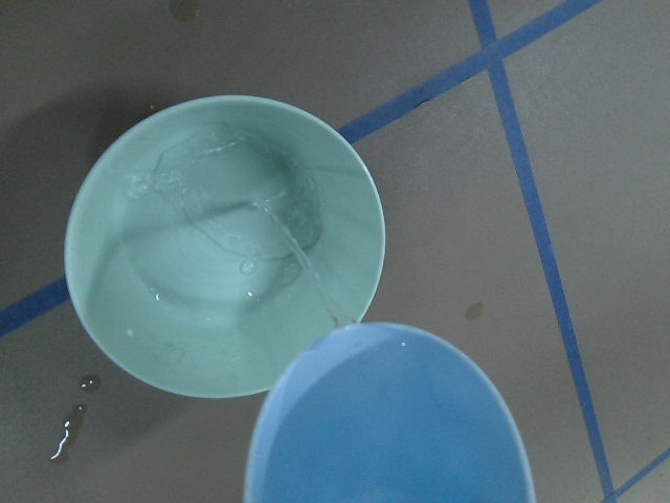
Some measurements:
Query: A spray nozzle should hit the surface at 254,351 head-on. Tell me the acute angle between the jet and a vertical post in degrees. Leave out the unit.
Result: 65
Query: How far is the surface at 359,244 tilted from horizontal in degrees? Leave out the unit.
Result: 66
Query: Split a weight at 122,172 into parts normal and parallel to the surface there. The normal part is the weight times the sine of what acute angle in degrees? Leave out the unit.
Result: 18
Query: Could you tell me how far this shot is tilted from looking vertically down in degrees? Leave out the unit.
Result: 27
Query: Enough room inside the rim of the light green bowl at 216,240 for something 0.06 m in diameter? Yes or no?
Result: yes
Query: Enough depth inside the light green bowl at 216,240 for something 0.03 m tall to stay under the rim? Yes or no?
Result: yes
